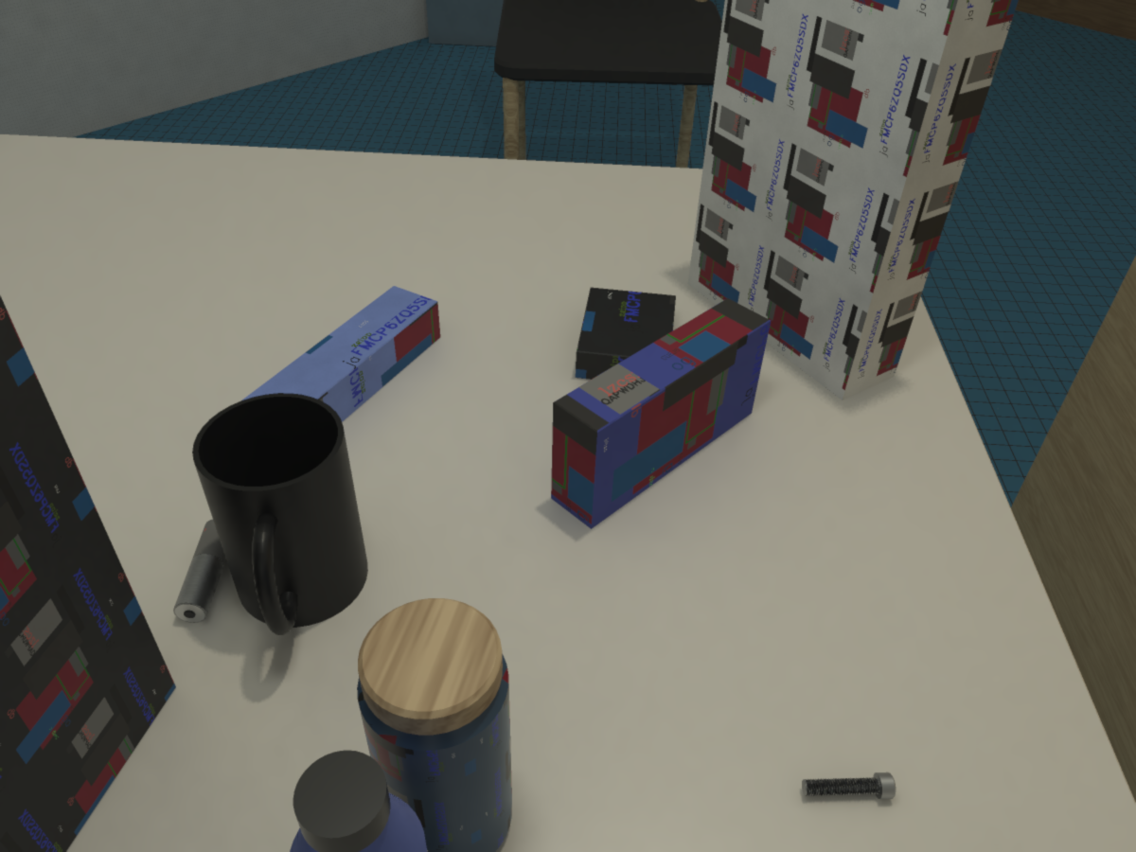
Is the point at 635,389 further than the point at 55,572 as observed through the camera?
Yes

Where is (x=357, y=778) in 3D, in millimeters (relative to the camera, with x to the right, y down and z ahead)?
(-70, 117, 305)

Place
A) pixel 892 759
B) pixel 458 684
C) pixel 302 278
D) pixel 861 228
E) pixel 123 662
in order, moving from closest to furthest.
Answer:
pixel 458 684 < pixel 123 662 < pixel 892 759 < pixel 861 228 < pixel 302 278

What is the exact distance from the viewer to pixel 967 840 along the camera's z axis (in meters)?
0.445

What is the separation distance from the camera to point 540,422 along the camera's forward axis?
669 millimetres

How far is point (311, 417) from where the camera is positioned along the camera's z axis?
51.7 centimetres

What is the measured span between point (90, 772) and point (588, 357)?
41.4 centimetres

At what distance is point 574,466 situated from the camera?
571 mm

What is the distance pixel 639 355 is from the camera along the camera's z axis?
592mm

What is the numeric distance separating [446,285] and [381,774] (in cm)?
55.3

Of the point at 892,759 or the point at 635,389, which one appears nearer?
the point at 892,759

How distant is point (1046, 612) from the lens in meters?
0.551

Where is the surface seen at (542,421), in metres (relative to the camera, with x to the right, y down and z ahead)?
(-0.018, -0.003, 0.670)

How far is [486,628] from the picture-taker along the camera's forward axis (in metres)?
0.367

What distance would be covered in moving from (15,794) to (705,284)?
60.3 cm

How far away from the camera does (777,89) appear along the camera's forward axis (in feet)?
2.112

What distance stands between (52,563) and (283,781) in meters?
0.159
